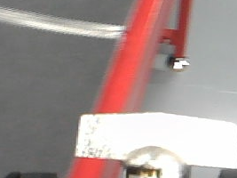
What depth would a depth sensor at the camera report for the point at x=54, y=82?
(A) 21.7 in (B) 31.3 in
(A) 21.7 in
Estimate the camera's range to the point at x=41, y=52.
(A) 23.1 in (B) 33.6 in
(A) 23.1 in
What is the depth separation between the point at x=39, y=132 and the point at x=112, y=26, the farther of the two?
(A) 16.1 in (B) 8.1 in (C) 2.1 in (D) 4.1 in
(D) 4.1 in
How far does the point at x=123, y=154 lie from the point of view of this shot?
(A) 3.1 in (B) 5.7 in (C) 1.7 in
(B) 5.7 in
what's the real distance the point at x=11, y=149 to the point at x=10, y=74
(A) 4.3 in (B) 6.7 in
(A) 4.3 in
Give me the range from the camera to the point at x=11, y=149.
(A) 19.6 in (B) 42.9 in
(A) 19.6 in
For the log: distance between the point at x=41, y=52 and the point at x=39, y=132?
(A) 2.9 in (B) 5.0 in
(B) 5.0 in
